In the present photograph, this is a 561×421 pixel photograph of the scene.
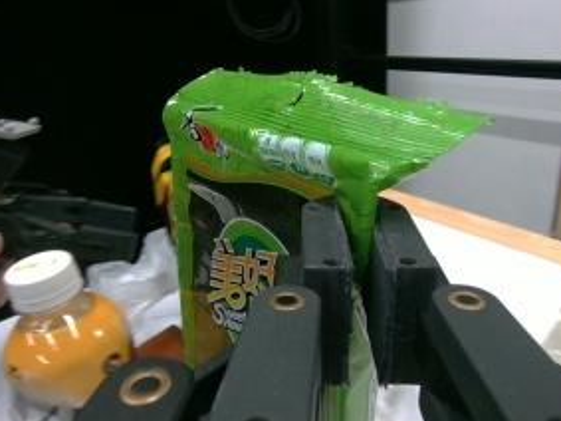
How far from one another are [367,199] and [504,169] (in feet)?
5.109

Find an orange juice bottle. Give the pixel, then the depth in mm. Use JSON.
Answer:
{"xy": [62, 332], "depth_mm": 215}

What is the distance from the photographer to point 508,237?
0.504m

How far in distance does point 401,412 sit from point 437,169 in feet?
4.919

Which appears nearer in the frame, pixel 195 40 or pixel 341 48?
pixel 195 40

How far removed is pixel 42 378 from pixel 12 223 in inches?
5.34

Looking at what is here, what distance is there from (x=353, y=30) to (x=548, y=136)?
0.726 m

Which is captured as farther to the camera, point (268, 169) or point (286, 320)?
point (268, 169)

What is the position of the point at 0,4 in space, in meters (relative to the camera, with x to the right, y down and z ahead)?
(-0.613, -0.452, 0.982)

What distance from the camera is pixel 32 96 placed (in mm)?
1067

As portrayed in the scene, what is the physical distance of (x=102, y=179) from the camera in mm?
1225

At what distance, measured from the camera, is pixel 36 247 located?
30.6 cm

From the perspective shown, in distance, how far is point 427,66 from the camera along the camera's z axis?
1.252 m

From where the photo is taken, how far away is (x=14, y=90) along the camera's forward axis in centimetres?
103.8

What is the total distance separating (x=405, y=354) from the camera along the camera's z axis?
82 mm

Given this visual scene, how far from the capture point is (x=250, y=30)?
1.407 meters

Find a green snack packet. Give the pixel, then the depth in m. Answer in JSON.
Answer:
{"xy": [270, 165], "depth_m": 0.125}

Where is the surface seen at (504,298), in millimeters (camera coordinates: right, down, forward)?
(212, 84, 393)

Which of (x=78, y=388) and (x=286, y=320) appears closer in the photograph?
(x=286, y=320)
